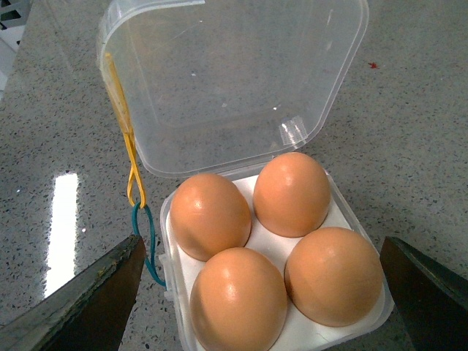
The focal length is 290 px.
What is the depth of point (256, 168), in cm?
17.9
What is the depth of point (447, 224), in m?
0.197
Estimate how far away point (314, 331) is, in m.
0.126
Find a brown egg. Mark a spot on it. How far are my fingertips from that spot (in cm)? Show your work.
Where the fingertips would meet: pixel (257, 244), depth ~ 10.0 cm
Brown egg: pixel (333, 274), depth ~ 11.7 cm
Ahead = object depth - fingertip depth = 11.7 - 10.0 = 1.7 cm
Right of the fingertips ~ 3.2 cm
Down from the fingertips ~ 1.6 cm
Straight-line distance = sqrt(ahead**2 + right**2 + down**2) = sqrt(1.7**2 + 3.2**2 + 1.6**2) = 4.0 cm
